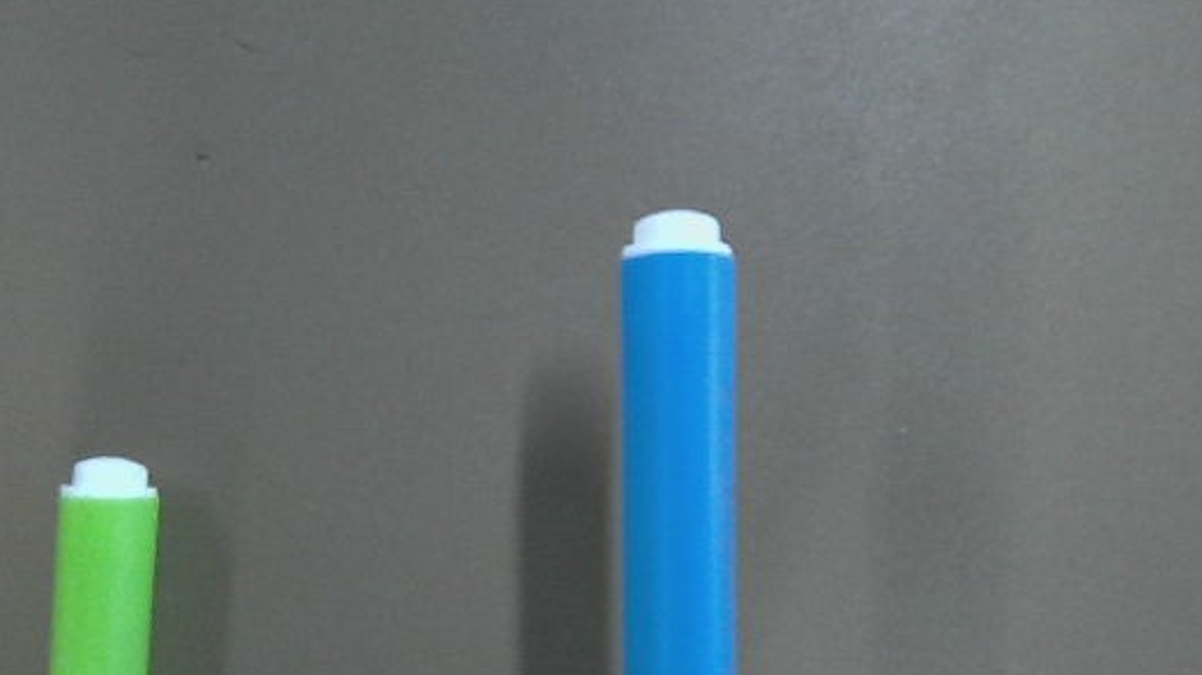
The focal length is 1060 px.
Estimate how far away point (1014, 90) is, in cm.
18.0
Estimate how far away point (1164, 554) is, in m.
0.177
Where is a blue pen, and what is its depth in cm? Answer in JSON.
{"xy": [680, 263], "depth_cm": 13.1}
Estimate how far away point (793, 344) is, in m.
0.178
